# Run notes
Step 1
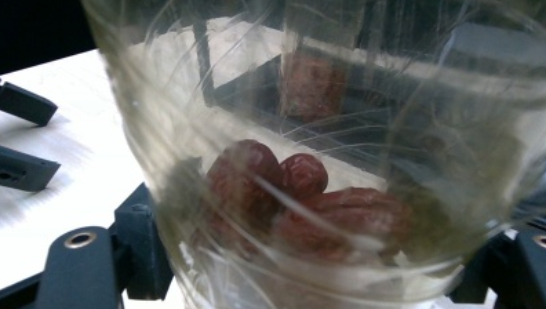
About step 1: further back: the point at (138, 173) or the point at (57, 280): point at (138, 173)
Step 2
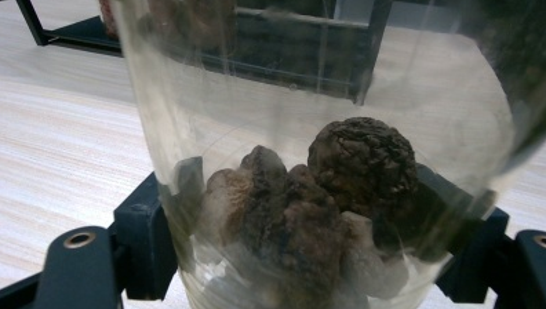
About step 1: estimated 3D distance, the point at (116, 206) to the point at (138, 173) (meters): 0.034
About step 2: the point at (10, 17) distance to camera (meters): 0.443
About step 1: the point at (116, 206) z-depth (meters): 0.200
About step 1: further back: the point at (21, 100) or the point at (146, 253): point at (21, 100)
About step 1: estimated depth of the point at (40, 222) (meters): 0.186
